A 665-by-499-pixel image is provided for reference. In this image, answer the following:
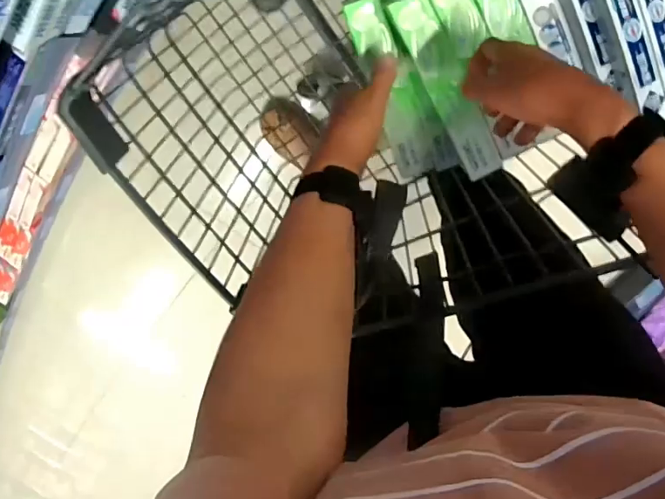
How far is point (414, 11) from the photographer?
1.664ft

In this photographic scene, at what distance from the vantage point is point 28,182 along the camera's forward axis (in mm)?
938

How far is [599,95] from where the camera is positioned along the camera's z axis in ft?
1.01

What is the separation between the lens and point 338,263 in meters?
0.41

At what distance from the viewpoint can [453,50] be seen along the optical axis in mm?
525

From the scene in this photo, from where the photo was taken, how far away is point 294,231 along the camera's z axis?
1.349ft

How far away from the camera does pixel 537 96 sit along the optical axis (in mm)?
341

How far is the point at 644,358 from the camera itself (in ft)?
1.63

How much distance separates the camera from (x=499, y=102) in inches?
14.97

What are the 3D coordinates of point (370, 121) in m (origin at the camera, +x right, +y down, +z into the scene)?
(0.034, -0.118, 0.485)
